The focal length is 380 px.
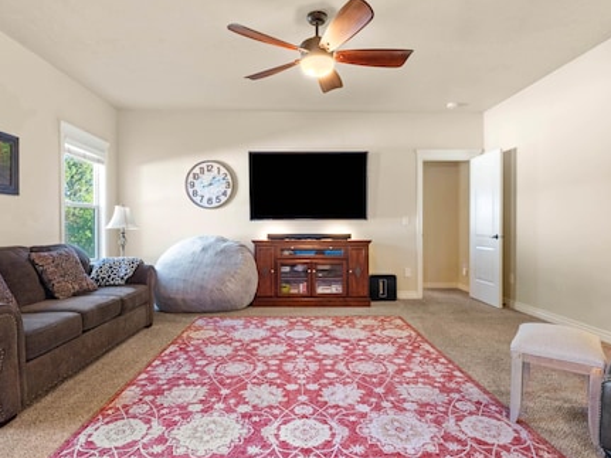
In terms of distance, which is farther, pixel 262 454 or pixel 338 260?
pixel 338 260

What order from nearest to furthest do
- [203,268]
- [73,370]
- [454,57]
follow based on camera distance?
[73,370]
[454,57]
[203,268]

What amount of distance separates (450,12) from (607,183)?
2015 millimetres

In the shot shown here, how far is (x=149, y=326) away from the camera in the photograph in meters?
3.70

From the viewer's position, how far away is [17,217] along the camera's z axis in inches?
129

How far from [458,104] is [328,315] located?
3169 mm

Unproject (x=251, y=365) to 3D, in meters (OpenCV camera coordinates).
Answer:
(-0.39, 0.99, 2.72)

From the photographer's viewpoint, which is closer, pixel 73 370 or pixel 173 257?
pixel 73 370

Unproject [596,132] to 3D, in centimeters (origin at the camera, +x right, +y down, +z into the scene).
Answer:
(259, -86, 334)

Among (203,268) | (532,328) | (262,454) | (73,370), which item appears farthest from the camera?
(203,268)

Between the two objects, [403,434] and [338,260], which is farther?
[338,260]

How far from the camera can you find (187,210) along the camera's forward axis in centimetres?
511

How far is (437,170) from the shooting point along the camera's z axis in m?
6.22

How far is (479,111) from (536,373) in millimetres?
3795

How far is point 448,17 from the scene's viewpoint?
281 cm

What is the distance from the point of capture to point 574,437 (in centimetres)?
179

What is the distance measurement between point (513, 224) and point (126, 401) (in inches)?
174

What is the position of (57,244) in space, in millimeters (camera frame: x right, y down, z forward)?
(-2345, 150, 3549)

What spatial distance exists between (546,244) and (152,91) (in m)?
4.71

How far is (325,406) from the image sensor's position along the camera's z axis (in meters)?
2.10

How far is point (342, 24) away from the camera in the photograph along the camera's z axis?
2.27 metres

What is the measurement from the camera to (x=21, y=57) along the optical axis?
3287mm

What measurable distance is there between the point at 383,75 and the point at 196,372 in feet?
10.7
